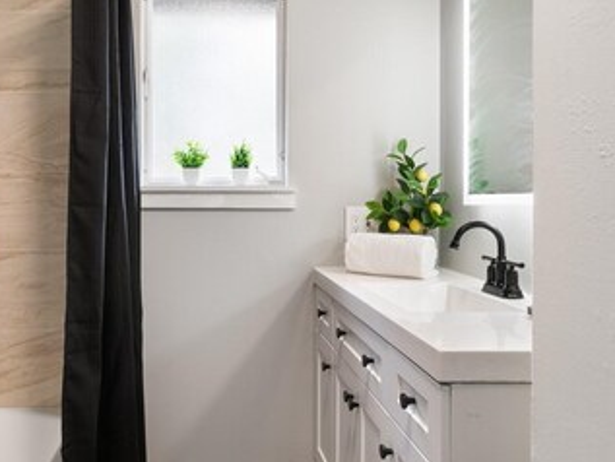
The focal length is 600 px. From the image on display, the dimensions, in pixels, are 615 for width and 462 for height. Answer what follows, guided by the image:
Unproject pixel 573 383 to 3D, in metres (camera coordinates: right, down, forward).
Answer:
(0.29, 0.17, 0.74)

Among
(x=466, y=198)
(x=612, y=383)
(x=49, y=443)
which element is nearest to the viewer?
(x=612, y=383)

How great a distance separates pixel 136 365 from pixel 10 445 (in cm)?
58

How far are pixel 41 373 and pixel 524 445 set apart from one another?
1.73m

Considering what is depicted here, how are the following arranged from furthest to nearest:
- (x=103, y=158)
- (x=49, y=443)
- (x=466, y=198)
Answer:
(x=466, y=198) > (x=49, y=443) > (x=103, y=158)

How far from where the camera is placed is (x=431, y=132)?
248cm

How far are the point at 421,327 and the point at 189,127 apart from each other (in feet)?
4.84

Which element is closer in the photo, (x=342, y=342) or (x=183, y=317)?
(x=342, y=342)

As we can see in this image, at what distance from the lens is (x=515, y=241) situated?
1.91 m

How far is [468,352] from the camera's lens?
3.70 feet

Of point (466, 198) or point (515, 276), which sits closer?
point (515, 276)

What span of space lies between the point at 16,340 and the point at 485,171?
5.90 feet

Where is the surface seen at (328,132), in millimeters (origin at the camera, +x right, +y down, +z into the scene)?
(70, -388, 2407)

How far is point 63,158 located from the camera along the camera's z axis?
2166 mm

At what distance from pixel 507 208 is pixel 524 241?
146mm

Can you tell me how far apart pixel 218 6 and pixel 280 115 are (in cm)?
52

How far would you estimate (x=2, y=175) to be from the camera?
7.00 ft

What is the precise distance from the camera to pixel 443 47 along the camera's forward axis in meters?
2.44

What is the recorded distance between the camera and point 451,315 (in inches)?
58.4

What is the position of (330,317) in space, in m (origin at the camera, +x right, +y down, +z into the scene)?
(0.07, 0.29, 2.13)

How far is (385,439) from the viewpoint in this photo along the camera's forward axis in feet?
4.86

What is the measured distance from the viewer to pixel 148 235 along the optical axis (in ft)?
7.58

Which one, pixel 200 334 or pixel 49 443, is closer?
pixel 49 443
